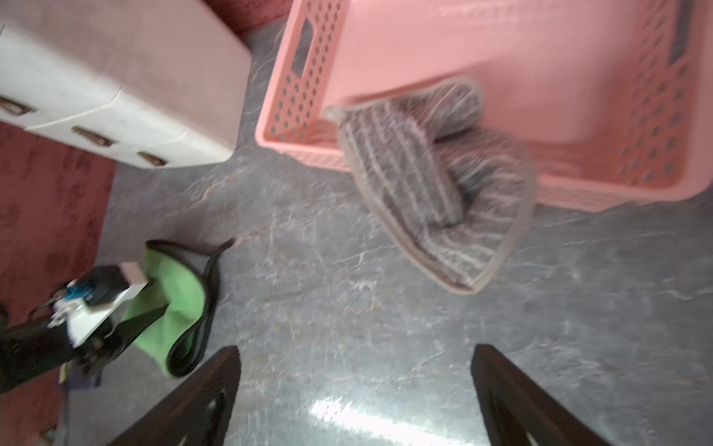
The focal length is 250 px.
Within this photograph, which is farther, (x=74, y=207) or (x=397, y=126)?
(x=74, y=207)

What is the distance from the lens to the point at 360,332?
10.92 inches

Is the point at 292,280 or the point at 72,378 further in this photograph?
the point at 72,378

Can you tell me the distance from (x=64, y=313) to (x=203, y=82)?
12.44 inches

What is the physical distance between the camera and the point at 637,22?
21.8 centimetres

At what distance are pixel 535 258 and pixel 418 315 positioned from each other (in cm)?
11.8

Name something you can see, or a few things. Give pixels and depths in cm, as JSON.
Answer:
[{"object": "grey striped cloth", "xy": [435, 181], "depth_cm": 18.0}]

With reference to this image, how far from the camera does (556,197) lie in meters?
0.20

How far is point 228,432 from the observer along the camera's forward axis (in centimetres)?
32.1

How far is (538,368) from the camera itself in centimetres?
21.1

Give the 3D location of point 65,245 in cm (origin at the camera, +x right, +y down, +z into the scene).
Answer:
(-60.7, 5.1, 52.7)

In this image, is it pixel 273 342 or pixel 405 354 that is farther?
pixel 273 342

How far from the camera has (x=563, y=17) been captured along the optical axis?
248 mm

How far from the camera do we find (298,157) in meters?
0.31

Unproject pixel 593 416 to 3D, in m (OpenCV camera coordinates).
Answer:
(0.187, 0.141, 0.193)

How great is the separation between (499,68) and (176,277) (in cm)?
49.3

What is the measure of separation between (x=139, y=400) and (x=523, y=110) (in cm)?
64.7

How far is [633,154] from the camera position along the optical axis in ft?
0.60
